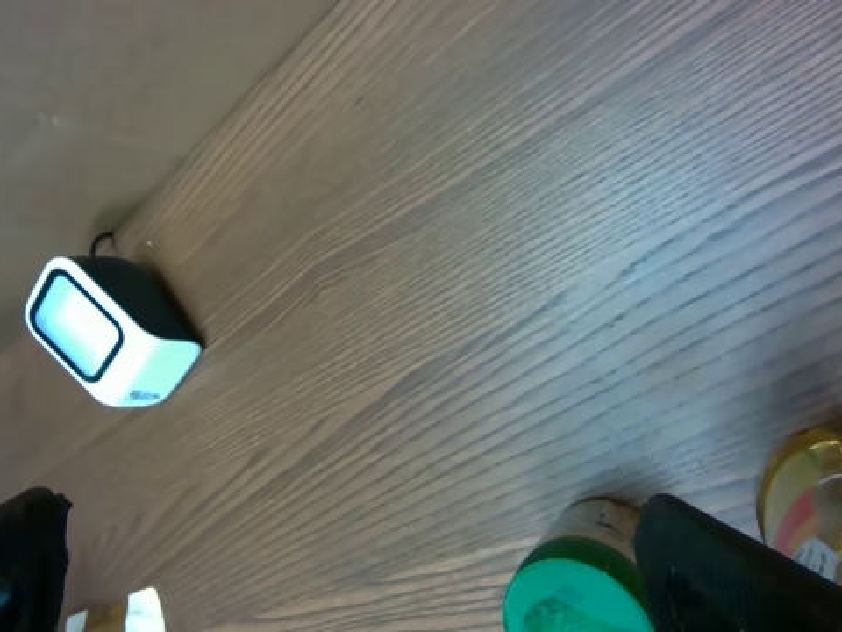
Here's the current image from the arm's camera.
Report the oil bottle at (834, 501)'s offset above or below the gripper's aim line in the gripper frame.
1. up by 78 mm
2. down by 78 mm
2
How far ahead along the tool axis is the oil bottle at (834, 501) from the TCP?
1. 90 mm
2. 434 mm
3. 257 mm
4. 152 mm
1
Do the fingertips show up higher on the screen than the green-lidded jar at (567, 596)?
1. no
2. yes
2
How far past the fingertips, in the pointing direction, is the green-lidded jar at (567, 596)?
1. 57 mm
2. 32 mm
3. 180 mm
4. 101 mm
4
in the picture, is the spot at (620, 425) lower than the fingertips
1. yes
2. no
2
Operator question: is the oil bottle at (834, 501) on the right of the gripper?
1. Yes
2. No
1
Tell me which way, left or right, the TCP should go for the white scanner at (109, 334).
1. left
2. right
1
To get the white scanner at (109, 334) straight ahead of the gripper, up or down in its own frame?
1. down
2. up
1
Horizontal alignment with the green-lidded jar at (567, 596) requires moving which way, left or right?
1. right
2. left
1
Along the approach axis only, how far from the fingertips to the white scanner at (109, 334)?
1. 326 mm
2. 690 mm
1
